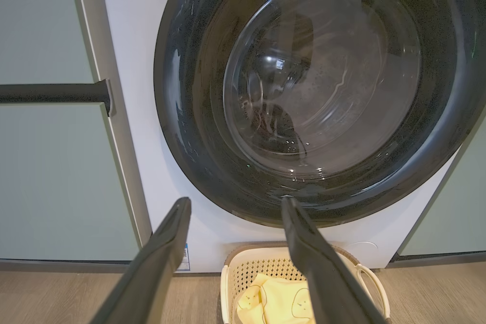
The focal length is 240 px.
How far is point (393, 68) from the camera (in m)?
0.345
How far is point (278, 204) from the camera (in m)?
0.440
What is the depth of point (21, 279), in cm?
61.5
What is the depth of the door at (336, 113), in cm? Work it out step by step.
Physical size: about 47.4 cm
Endpoints: (157, 113), (479, 113)
Size in pixels = 479 - 157 = 322 px
Depth = focal length * physical size / size in pixels = 240 * 47.4 / 322 = 35.3 cm
